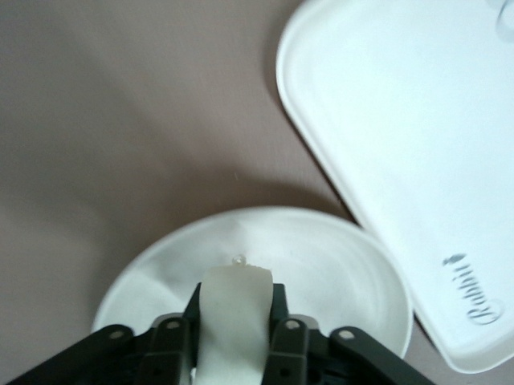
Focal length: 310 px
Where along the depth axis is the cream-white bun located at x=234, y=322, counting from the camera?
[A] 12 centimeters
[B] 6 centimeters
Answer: [A] 12 centimeters
